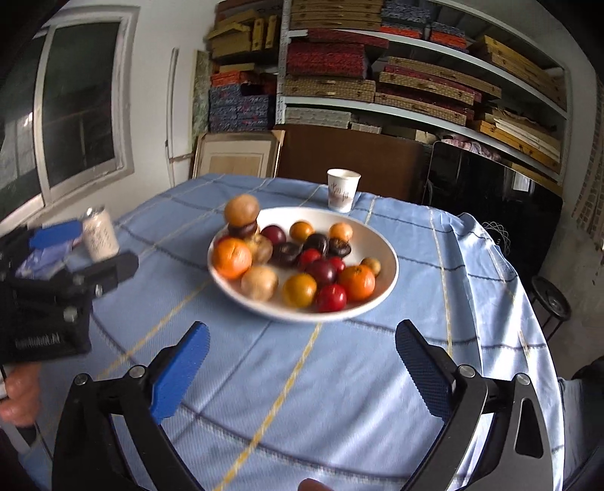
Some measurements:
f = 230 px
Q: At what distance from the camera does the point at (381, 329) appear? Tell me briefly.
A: From the lens, the point at (381, 329) is about 24.8cm away.
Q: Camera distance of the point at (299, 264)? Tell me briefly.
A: The camera is separated from the point at (299, 264) by 31.0cm.
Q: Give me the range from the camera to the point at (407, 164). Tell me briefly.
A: From the lens, the point at (407, 164) is about 111.2cm away.
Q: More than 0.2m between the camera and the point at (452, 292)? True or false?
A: True
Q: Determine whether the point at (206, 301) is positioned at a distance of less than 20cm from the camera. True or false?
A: False
